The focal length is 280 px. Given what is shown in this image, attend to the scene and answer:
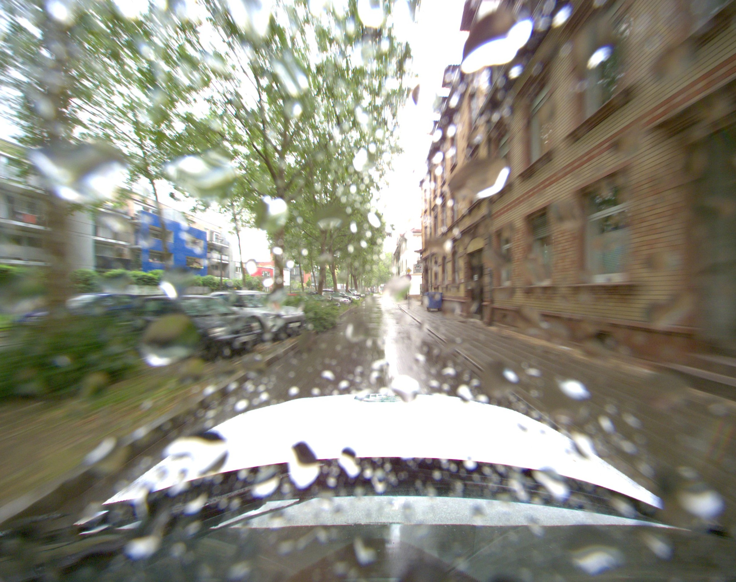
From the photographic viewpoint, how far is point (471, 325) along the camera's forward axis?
10.6 metres

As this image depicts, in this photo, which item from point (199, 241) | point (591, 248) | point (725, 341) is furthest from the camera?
point (199, 241)

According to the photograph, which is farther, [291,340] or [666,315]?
[291,340]

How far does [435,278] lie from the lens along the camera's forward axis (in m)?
21.3

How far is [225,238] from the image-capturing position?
4789cm

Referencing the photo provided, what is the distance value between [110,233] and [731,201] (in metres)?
40.8

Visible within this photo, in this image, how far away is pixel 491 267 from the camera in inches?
406

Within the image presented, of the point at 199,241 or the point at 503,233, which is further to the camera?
the point at 199,241

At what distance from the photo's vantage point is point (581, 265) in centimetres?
608

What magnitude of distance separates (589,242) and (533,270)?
7.08 feet

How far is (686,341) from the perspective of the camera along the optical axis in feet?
13.1

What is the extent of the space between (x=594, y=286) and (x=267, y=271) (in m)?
68.1

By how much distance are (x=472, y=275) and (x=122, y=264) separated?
33378 millimetres

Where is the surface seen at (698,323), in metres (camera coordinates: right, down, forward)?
(4.67, 0.49, 3.96)

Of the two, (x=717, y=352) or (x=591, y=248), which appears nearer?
(x=717, y=352)

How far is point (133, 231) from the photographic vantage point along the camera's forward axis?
3095cm

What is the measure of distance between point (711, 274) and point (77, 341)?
9130 mm

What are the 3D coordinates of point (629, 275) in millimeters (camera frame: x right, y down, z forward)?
(4511, -245, 4847)

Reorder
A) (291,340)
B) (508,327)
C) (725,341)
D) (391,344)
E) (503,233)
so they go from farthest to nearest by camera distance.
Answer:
(503,233)
(508,327)
(291,340)
(391,344)
(725,341)

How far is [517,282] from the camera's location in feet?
28.7

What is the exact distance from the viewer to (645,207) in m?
4.57

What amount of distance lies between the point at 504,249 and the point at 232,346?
9401 mm

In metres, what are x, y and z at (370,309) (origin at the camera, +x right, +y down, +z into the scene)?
(-0.21, 1.59, 22.67)
